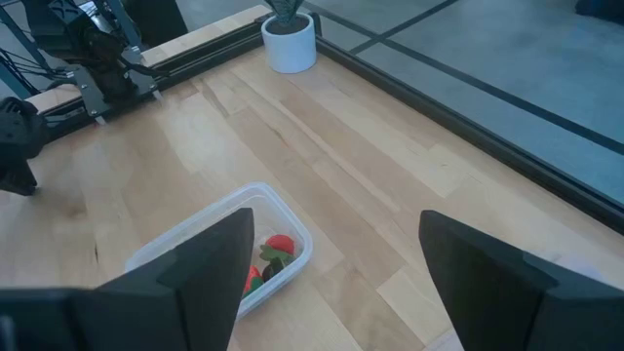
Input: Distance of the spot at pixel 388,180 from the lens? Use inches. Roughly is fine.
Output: 17in.
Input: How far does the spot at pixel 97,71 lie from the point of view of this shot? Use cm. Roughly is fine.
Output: 52cm.
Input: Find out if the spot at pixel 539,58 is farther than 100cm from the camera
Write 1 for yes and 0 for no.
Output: 1
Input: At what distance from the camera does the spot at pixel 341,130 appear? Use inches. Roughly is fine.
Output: 19in.
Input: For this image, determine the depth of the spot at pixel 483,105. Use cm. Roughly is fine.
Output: 178cm.
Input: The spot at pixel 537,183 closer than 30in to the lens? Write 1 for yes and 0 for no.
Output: 1
